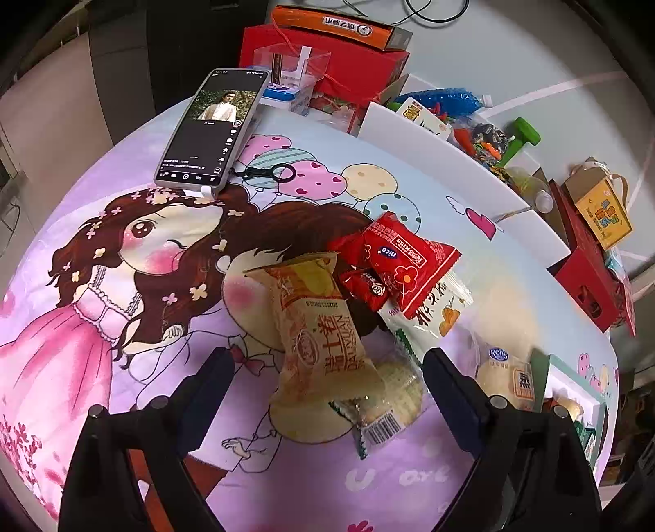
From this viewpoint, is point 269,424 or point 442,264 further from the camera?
point 442,264

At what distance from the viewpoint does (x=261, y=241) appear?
0.190 m

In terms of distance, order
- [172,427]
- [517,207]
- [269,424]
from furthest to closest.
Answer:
[517,207] → [269,424] → [172,427]

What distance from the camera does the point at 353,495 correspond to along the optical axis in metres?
0.130

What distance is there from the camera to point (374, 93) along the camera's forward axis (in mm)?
344

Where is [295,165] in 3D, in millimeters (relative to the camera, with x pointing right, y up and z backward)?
(-32, 119, -237)

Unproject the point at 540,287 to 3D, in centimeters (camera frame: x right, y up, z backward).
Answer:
(30.8, -0.8, -26.5)

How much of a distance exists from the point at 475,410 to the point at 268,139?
0.977 ft

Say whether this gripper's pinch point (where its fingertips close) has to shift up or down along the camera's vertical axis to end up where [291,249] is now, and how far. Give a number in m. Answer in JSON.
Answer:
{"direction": "up", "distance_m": 0.059}

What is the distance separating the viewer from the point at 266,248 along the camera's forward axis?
188 mm

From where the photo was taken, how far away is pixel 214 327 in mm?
156

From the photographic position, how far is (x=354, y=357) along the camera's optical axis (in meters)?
0.132

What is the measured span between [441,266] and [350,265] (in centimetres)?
7.1

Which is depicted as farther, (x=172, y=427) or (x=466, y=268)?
(x=466, y=268)

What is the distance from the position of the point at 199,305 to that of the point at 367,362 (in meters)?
0.117

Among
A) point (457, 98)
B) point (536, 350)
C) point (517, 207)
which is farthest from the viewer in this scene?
point (457, 98)

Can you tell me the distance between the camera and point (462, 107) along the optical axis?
0.378 metres

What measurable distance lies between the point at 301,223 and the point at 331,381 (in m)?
0.131

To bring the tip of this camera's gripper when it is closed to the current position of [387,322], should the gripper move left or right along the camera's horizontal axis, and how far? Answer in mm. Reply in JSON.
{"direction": "right", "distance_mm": 45}

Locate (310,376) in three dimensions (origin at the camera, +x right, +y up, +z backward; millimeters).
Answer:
(-8, -49, -124)

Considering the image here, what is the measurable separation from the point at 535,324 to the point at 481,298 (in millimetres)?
113

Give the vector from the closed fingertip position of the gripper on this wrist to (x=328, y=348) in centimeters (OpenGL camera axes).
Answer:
(0.2, 0.0, 0.3)

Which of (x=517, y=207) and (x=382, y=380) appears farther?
(x=517, y=207)

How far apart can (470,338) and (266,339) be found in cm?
17.9

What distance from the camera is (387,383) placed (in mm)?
150

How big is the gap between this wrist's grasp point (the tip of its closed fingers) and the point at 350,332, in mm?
18

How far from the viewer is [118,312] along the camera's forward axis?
14.4 centimetres
